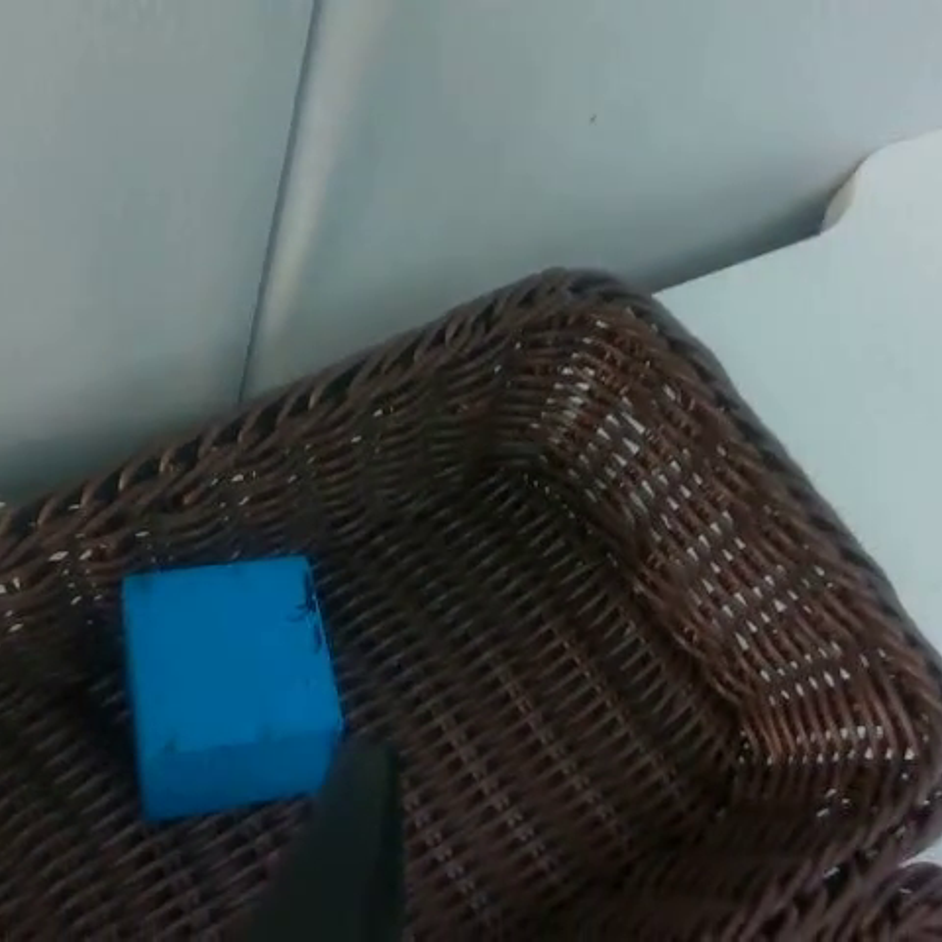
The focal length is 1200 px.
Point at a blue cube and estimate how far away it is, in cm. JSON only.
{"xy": [228, 662], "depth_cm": 30.2}
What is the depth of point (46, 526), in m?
0.306
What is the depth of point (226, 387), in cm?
42.3
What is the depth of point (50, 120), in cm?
27.5
